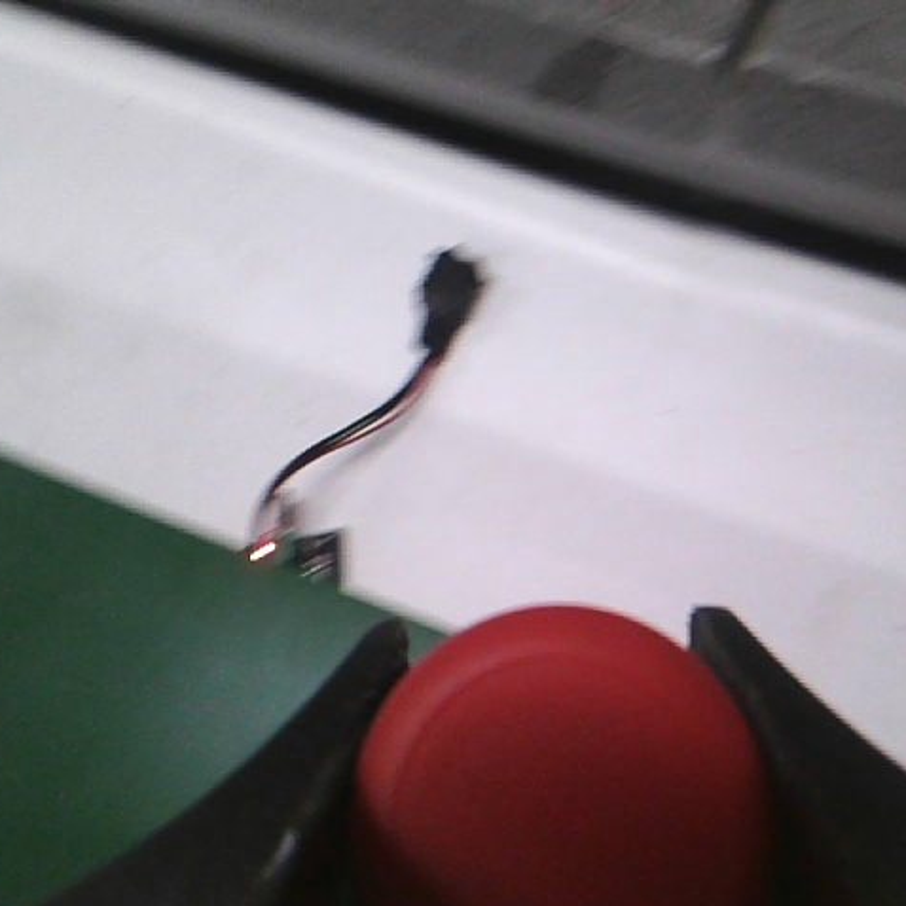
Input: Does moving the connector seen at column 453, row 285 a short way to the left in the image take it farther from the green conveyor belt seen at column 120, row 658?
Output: No
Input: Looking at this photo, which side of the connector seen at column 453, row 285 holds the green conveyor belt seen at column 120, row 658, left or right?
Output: Left
